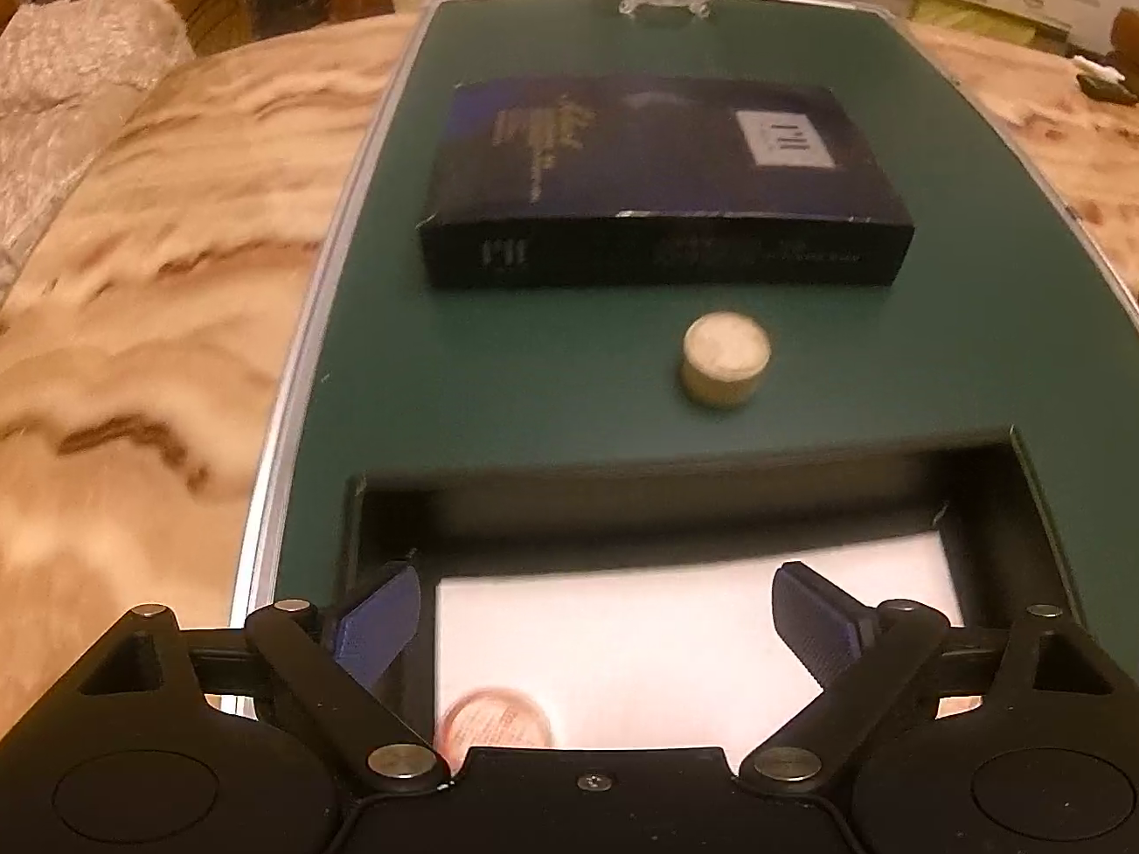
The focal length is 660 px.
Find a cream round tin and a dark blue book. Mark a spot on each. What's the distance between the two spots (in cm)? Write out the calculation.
Cream round tin: pixel (726, 359), depth ≈ 30.6 cm
Dark blue book: pixel (665, 184), depth ≈ 34.4 cm
Offset across the image ≈ 10.3 cm
Depth offset = 34.4 - 30.6 = 3.8 cm
Distance = sqrt(offset across the image^2 + depth offset^2) = sqrt(10.3^2 + 3.8^2) = 11.0 cm
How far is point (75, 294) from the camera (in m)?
0.401
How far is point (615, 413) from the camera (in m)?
0.318
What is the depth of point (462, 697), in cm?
21.4
